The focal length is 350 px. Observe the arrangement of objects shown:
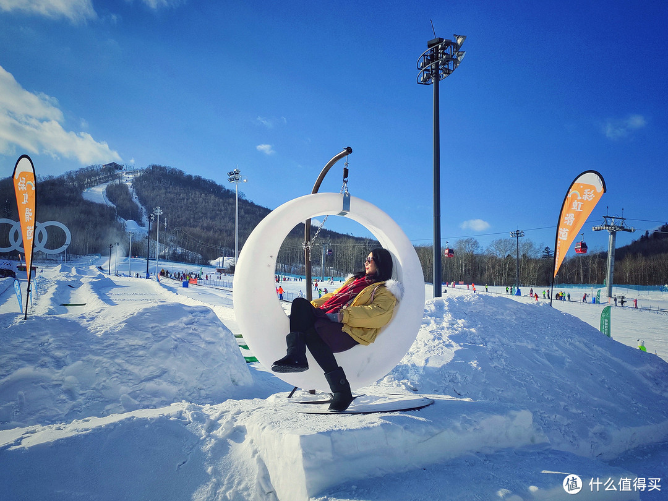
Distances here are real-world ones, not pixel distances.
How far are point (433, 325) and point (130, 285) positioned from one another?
31.6m

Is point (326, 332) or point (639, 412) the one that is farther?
point (639, 412)

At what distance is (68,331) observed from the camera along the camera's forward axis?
229 inches

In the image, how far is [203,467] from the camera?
2.68 meters

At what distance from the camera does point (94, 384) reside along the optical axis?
5.04 m

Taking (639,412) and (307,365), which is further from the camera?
(639,412)

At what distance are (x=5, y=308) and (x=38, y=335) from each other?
12857 millimetres

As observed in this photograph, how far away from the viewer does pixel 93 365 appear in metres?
5.23

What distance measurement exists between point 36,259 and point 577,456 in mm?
79694

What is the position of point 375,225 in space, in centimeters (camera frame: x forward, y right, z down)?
(402, 47, -29)

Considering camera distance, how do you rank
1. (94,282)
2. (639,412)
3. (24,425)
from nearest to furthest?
(24,425)
(639,412)
(94,282)

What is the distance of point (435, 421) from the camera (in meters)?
2.98

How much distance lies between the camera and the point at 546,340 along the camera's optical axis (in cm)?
667

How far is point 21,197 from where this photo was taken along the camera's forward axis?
8.27 m

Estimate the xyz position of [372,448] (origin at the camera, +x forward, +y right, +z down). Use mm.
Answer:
(2670, 296, 1517)

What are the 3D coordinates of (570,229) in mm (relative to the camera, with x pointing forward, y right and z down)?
(9609, 6516, -571)

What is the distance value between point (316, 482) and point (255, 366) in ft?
18.0

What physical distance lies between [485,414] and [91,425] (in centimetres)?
344

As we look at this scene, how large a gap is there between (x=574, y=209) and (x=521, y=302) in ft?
11.7

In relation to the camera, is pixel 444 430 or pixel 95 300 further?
pixel 95 300

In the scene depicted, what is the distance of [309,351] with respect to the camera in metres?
3.51

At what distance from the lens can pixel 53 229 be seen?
7962 centimetres

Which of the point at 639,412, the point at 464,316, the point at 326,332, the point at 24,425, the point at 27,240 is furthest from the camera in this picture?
the point at 27,240
